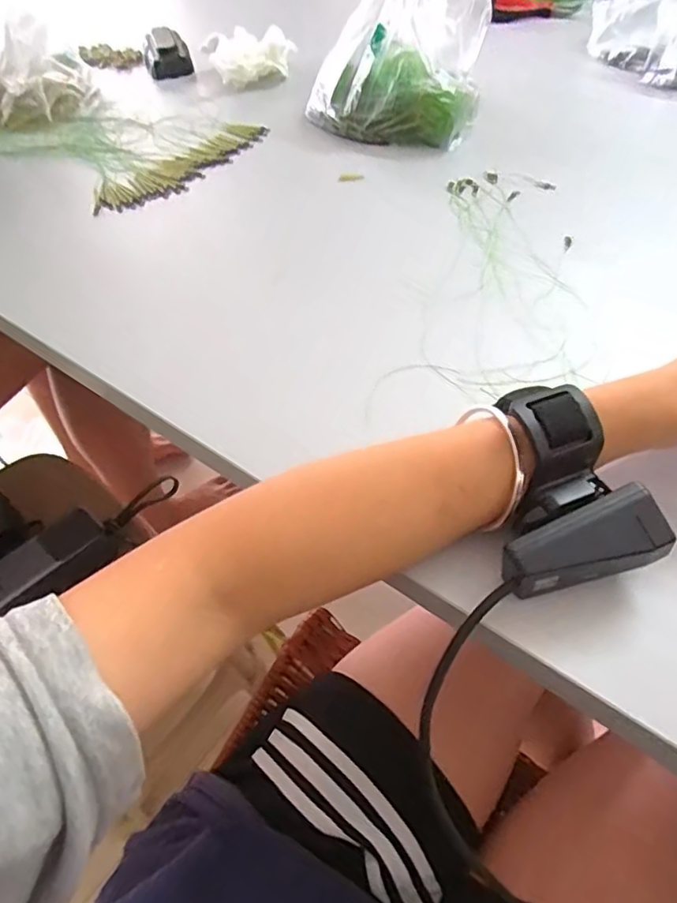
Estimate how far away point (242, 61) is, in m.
0.650
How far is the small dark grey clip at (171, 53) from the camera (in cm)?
70.3
